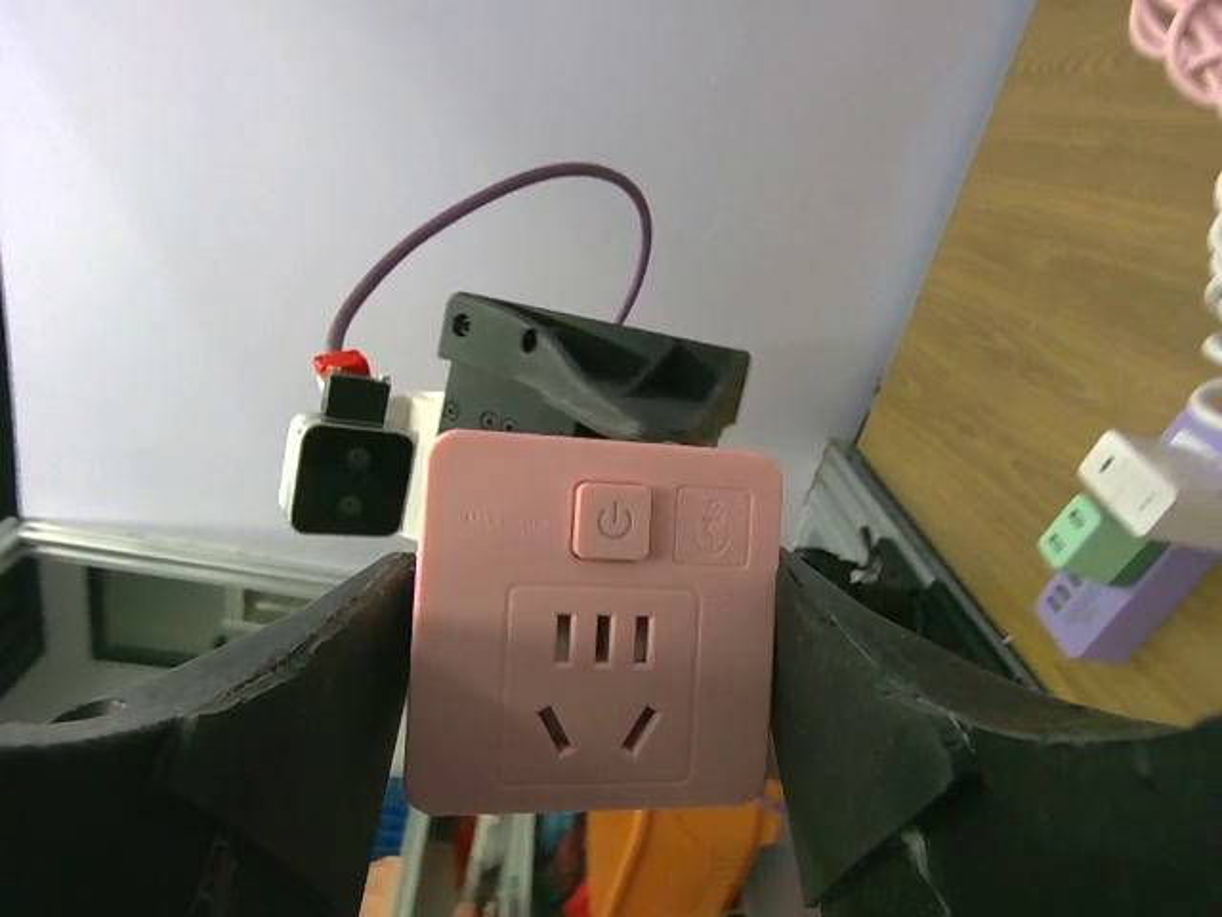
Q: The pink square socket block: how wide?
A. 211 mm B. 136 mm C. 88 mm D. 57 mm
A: D. 57 mm
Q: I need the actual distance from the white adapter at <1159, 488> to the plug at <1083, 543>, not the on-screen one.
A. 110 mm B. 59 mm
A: B. 59 mm
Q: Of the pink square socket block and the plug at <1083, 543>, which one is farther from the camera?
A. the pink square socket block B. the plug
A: B. the plug
